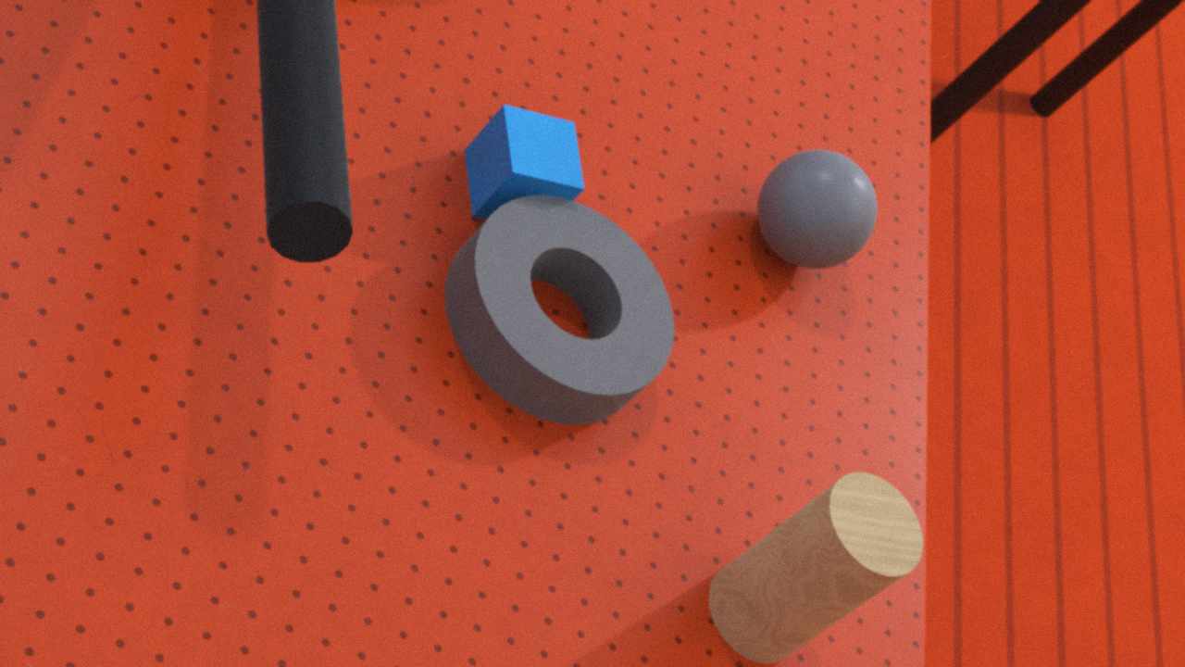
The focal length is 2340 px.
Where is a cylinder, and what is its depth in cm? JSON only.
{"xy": [816, 568], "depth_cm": 65.6}
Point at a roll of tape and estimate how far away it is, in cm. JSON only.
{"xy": [530, 339], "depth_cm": 68.2}
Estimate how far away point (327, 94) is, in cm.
62.1
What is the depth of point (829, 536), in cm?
64.9
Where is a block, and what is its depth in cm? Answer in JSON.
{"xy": [522, 159], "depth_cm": 70.9}
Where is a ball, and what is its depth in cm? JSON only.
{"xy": [817, 208], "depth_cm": 76.0}
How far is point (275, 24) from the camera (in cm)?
63.9
